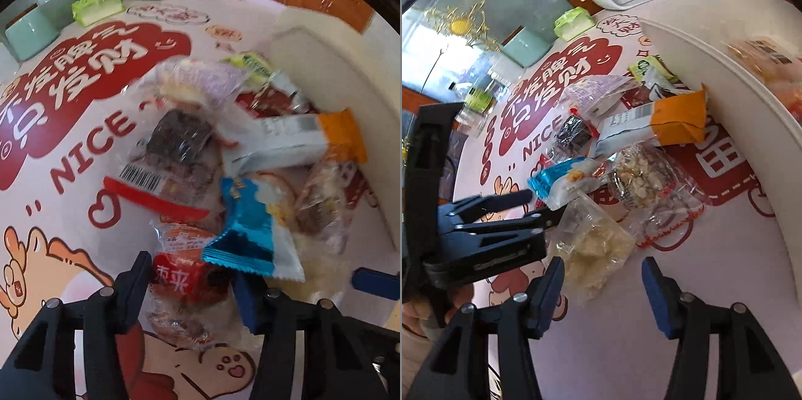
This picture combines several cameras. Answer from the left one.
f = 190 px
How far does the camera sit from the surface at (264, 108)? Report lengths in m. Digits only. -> 0.151
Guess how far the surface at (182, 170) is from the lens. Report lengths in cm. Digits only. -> 13.6
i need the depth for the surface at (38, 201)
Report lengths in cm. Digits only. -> 12.9
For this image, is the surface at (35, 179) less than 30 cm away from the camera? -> yes
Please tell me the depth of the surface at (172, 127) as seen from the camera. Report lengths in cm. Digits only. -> 12.9
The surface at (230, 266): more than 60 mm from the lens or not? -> yes
